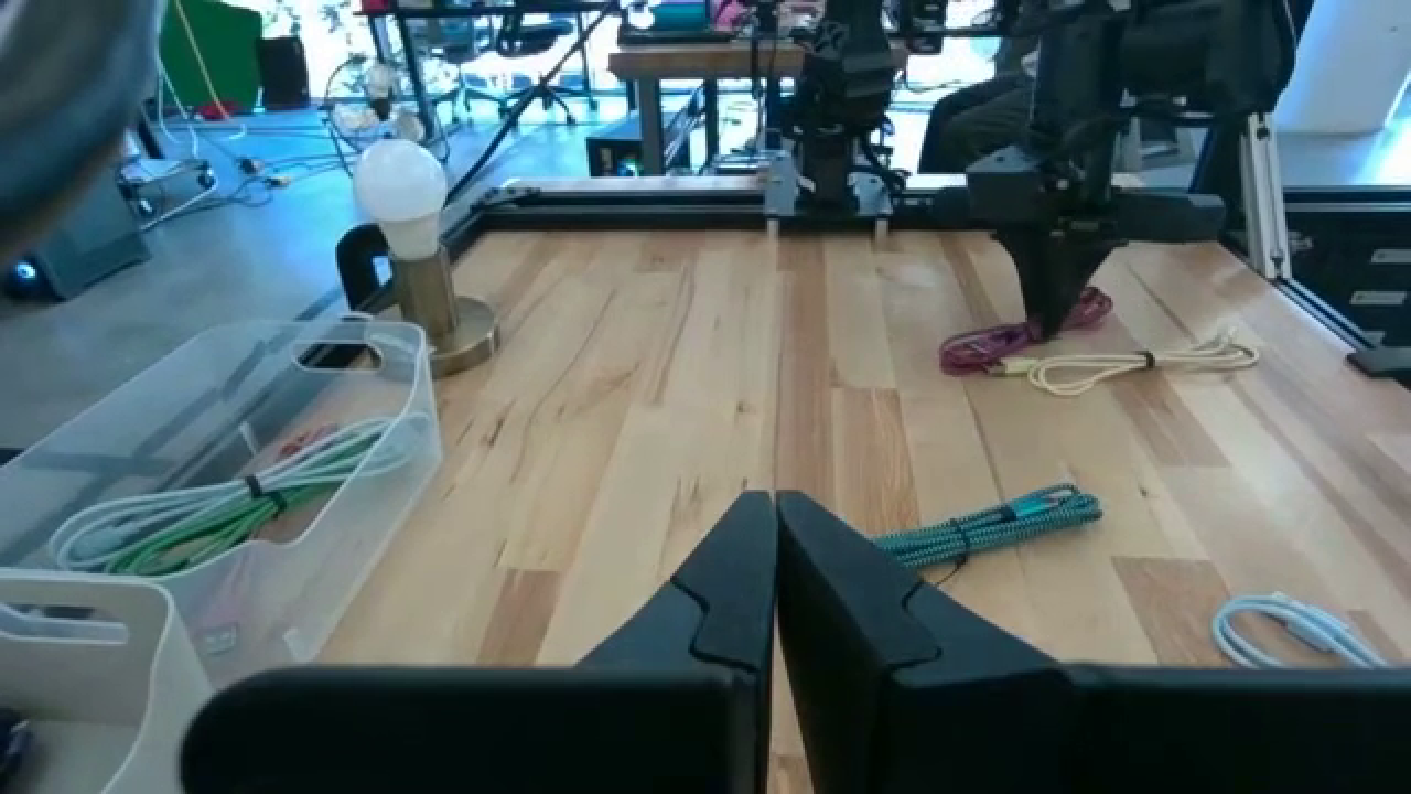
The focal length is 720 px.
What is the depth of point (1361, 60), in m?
3.383
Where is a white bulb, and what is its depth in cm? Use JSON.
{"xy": [400, 177], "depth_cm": 46.2}
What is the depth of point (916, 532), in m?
0.352
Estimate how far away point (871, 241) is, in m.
0.691
